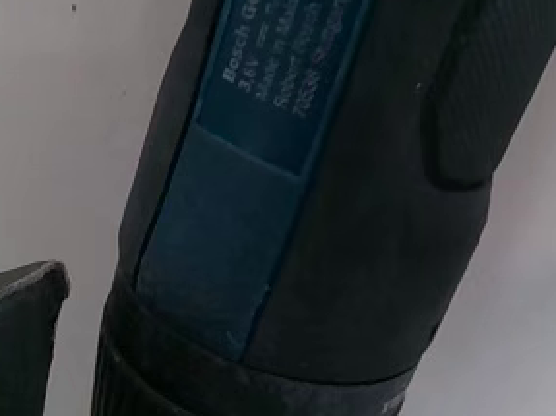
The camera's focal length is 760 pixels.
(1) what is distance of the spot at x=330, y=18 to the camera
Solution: 0.069 m.
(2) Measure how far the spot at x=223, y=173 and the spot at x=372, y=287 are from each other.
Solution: Best guess: 0.019 m.
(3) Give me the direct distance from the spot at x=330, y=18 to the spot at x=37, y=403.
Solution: Roughly 0.061 m.
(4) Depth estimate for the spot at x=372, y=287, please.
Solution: Looks like 0.078 m.
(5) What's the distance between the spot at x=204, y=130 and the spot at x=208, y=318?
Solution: Looks like 0.020 m.
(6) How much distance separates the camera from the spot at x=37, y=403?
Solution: Looks like 0.096 m.
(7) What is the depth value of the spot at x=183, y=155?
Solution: The spot at x=183, y=155 sits about 0.080 m away.
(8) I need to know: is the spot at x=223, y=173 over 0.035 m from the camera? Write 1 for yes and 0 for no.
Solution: 1
